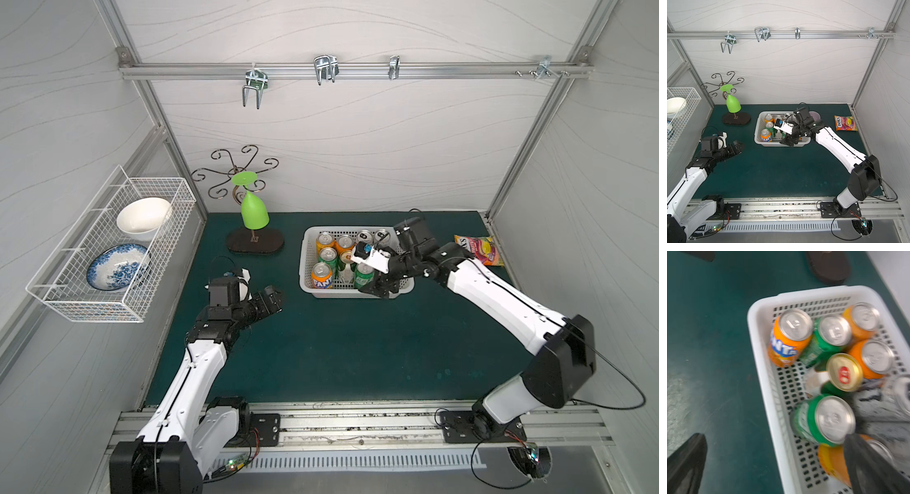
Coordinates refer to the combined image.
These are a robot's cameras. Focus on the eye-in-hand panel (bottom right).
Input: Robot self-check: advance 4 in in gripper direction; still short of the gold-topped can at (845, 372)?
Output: Yes.
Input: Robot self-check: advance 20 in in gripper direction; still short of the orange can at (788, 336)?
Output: No.
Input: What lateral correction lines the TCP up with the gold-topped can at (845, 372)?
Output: Right by 4.2 in.
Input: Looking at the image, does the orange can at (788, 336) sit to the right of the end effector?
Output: Yes.
